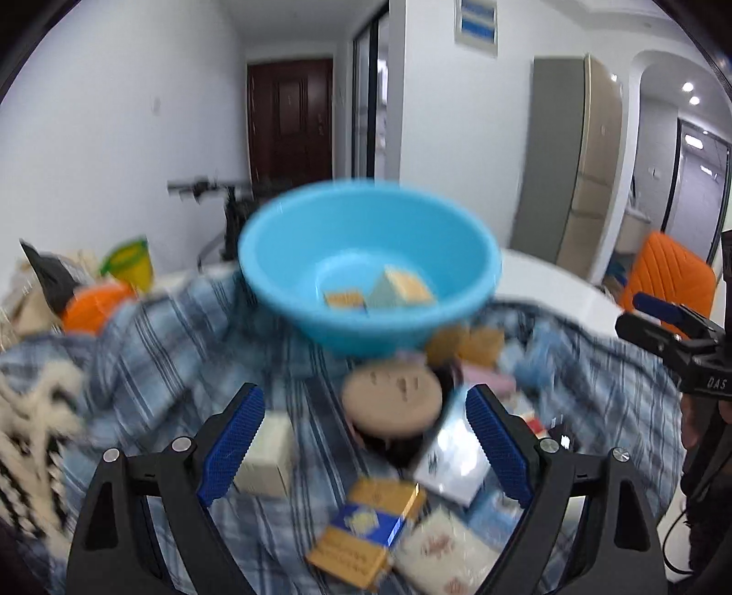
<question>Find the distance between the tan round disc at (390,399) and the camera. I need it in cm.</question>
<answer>21.3 centimetres</answer>
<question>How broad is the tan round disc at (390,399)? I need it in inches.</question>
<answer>3.1 inches</answer>
